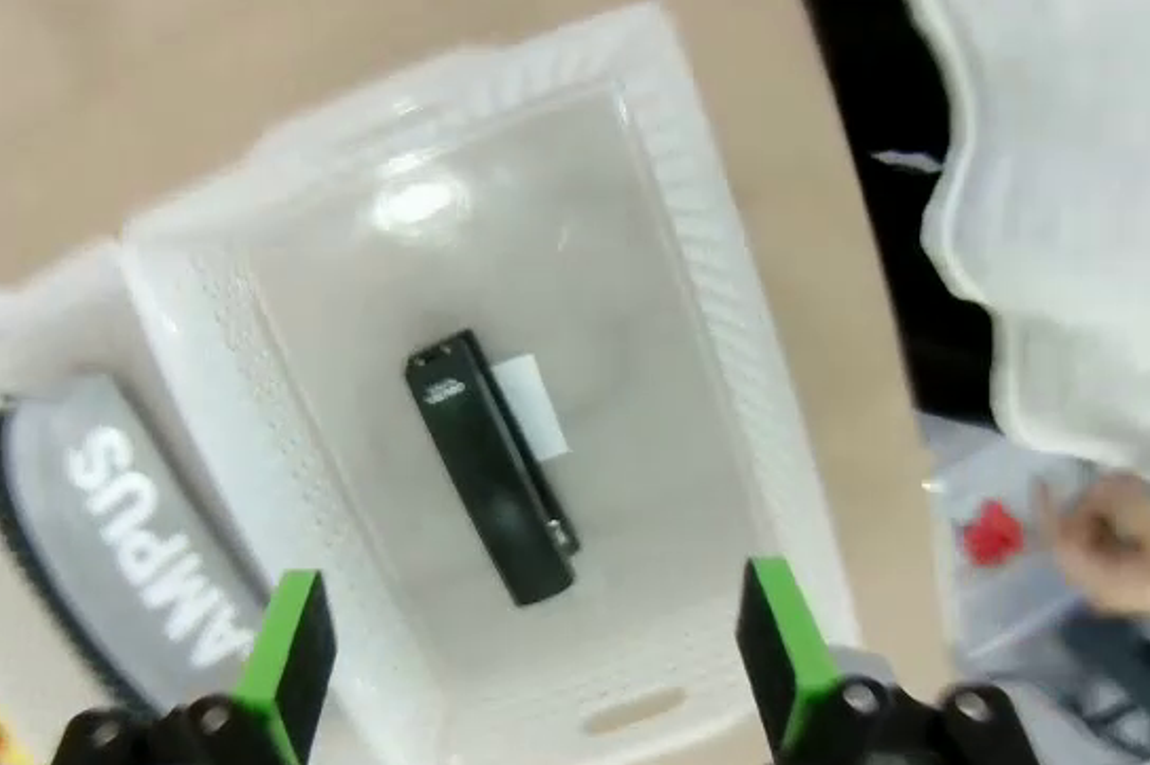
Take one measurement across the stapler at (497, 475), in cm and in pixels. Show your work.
Actual size ≈ 12.1 cm
Edges: (431, 346), (557, 592)
Size in the image = √((557 - 431)² + (592 - 346)²) = 276 px
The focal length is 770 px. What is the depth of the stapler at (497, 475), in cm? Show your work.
Depth = focal length × actual size / size in the image = 770 × 12.1 / 276 = 33.8 cm
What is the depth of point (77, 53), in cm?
30.3
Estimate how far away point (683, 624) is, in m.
0.364
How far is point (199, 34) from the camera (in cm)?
30.4
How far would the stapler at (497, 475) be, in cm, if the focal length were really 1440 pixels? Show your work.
Depth = focal length × actual size / size in the image = 1440 × 12.1 / 276 = 63.1 cm
